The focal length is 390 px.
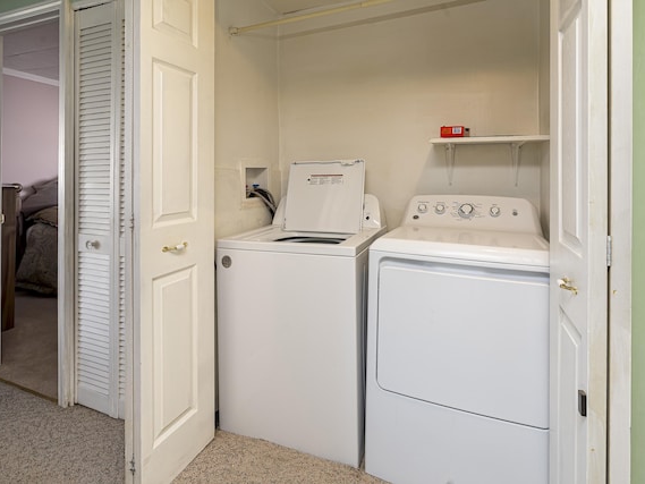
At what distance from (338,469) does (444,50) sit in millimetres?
2195

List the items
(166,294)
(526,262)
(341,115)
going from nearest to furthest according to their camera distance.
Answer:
(526,262)
(166,294)
(341,115)

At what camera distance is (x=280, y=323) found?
1.77 m

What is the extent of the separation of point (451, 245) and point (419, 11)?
5.05 feet

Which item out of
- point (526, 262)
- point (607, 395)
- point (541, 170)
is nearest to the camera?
point (607, 395)

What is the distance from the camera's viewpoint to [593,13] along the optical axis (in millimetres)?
791

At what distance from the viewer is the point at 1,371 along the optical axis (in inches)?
98.0

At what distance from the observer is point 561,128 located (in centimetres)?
107

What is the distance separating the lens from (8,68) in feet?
14.3

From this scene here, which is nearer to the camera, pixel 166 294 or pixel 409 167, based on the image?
pixel 166 294

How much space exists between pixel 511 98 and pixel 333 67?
107 centimetres

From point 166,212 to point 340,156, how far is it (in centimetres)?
127

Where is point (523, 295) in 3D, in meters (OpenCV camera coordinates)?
(0.68, 0.18, 1.32)

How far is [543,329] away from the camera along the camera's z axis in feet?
4.25

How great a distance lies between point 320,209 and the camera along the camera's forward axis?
7.42ft

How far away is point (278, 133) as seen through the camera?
8.59ft

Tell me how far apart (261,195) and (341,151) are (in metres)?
0.58

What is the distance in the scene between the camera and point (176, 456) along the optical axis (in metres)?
1.60

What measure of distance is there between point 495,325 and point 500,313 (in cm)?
5

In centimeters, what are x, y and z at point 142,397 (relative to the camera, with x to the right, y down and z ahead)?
(-64, 56, 143)

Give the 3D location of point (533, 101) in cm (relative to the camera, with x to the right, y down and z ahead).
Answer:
(111, -74, 204)

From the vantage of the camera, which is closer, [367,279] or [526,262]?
[526,262]

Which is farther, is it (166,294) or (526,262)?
(166,294)
